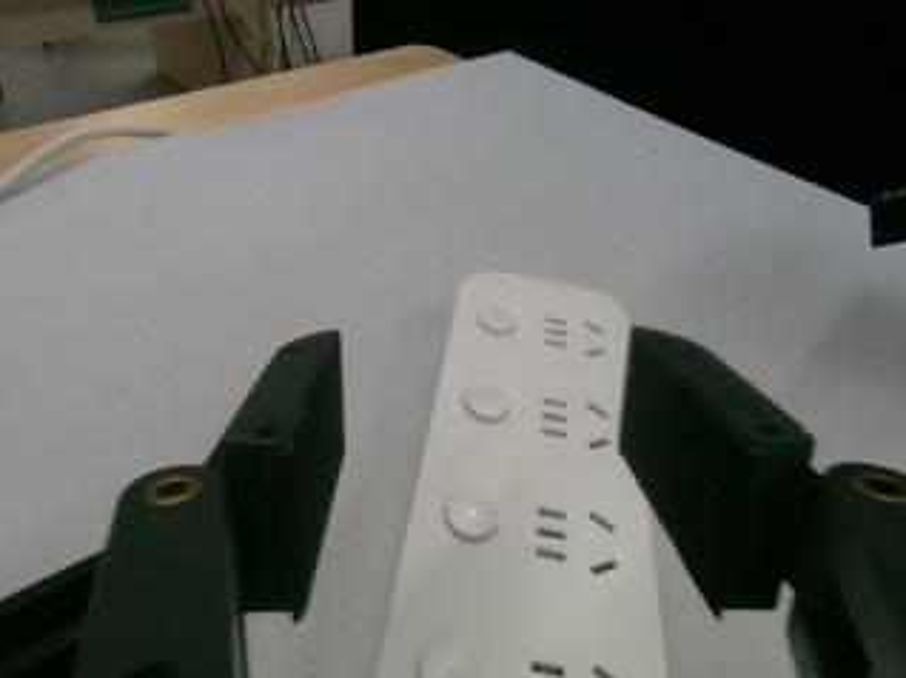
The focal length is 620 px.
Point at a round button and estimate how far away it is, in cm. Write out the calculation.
Location: (471, 514)
Edges: (445, 518), (497, 518)
Apparent size = 497 - 445 = 52 px
True size ~ 1.4 cm
Distance = focal length * true size / apparent size = 620 * 1.4 / 52 = 16.7 cm
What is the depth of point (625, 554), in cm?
16.6
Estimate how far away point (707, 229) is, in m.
0.352
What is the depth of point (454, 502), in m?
0.170
